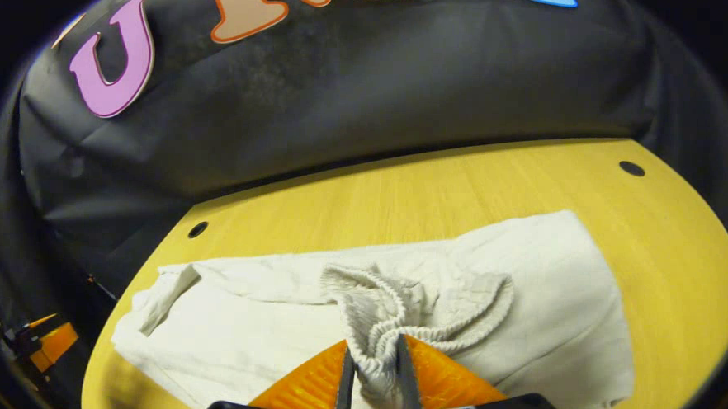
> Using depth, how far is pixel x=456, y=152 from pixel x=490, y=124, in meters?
Around 0.104 m.
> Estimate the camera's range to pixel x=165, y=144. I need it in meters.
Around 0.505 m.
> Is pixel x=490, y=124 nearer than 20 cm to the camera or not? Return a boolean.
False
